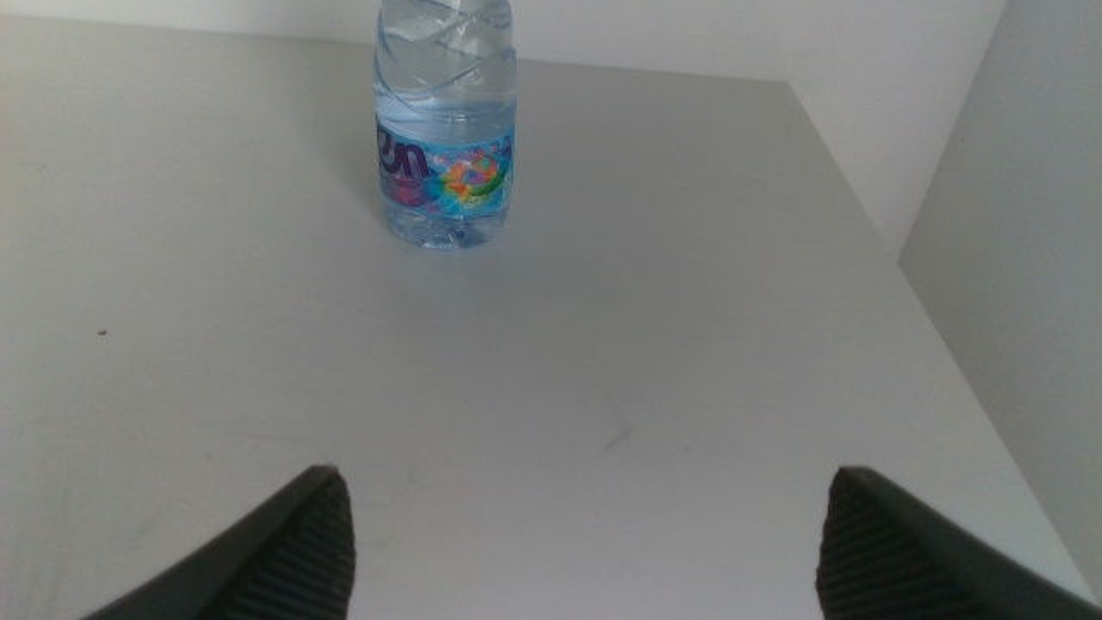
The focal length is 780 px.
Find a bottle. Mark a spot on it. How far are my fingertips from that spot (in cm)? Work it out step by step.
Where the fingertips would meet: at (587, 523), depth ≈ 11.9 cm
Bottle: at (445, 57), depth ≈ 32.6 cm
Forward = object depth - fingertip depth = 32.6 - 11.9 = 20.7 cm
Right of the fingertips ≈ -4.7 cm
Down from the fingertips ≈ -13.9 cm
Total distance = √(forward² + right² + down²) = √(20.7² + (-4.7)² + (-13.9)²) = 25.4 cm
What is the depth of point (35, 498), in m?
0.249
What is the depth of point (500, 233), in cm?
40.2
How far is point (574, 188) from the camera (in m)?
0.447
